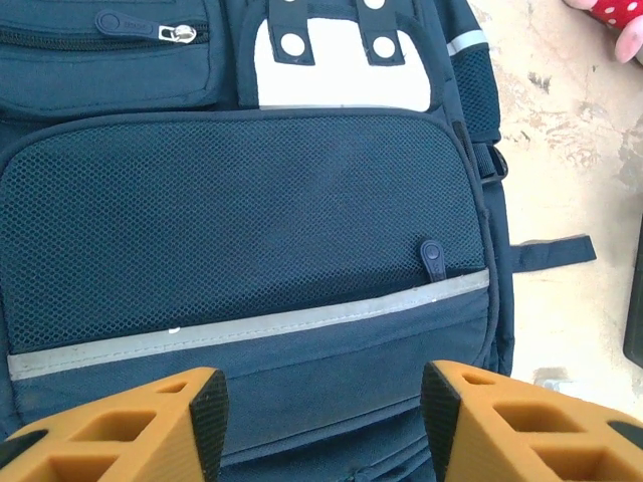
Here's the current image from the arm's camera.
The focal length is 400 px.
Forward distance along the approach axis, fingertips to the partly zipper at pixel [126, 32]? Measure in centimeters. Number only.
Answer: 14.9
How distant is the backpack at pixel [251, 188] from the gripper fingertips? Measure in centimeters. Number only.
Answer: 11.8
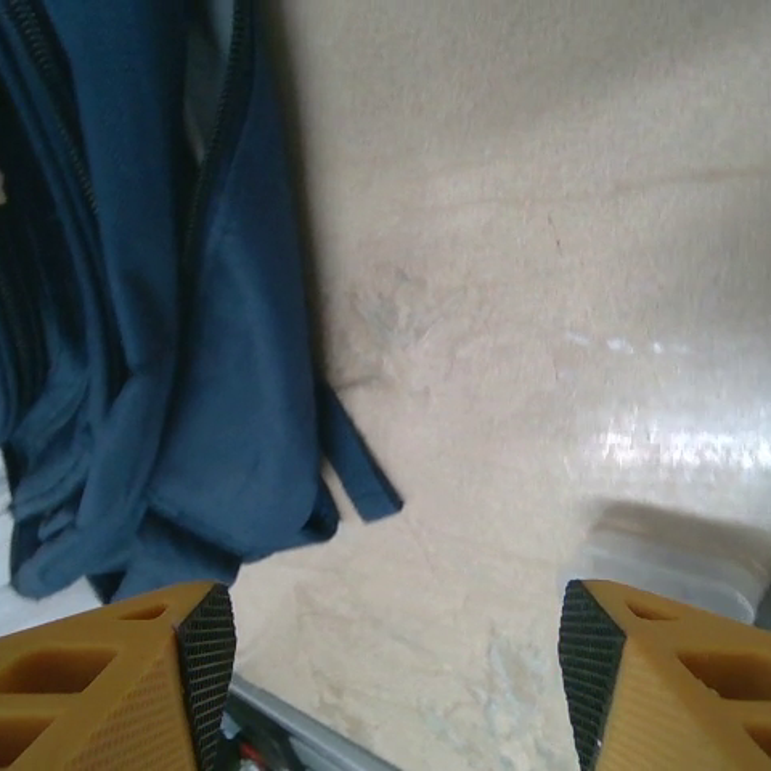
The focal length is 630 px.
Forward distance along the approach axis, fingertips to the backpack at pixel [92, 236]? Measure in centimeters. Number only.
Answer: 8.8
